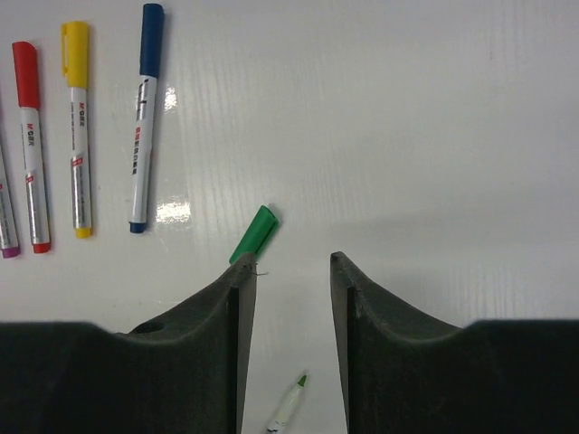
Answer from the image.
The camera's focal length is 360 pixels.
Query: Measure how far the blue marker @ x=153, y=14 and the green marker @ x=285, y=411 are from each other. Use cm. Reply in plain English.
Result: About 25.9 centimeters.
